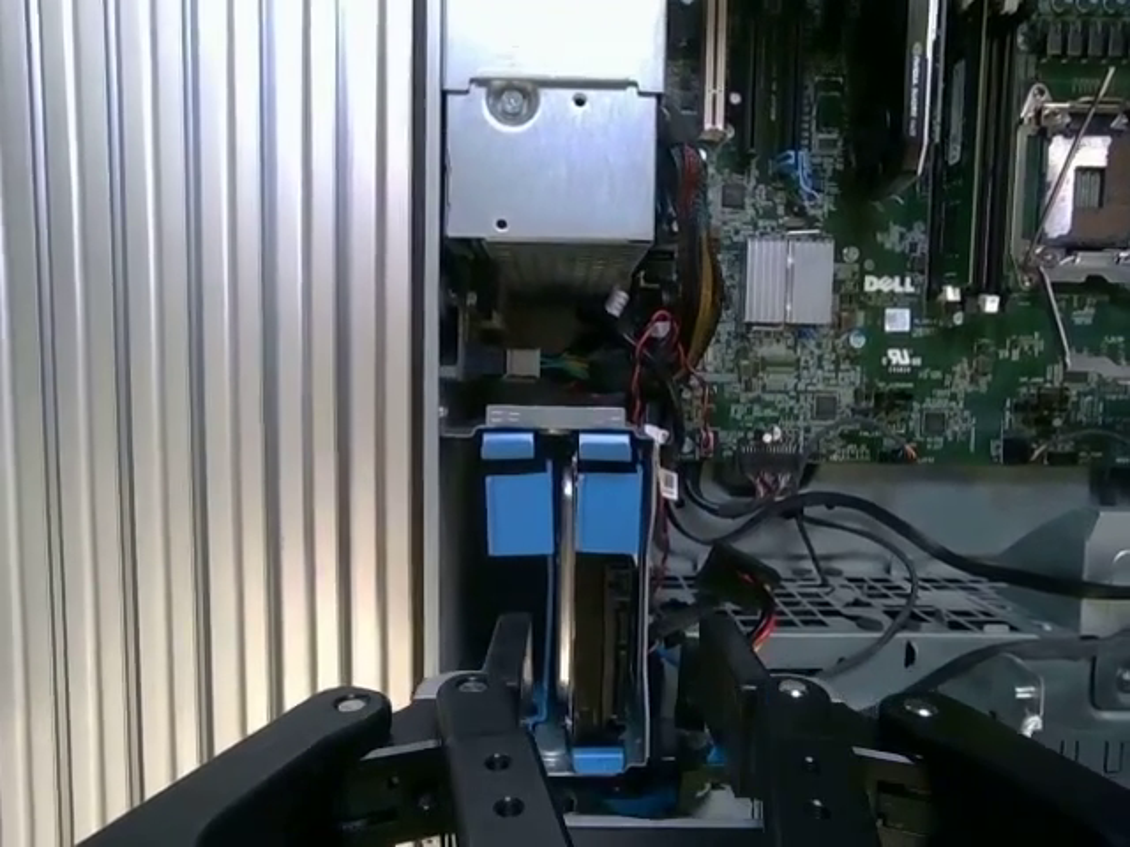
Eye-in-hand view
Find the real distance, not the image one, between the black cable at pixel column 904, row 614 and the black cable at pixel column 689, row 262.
About 17.2 cm.
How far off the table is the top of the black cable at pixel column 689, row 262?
About 9.0 cm.
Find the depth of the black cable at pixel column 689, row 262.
About 28.6 cm.
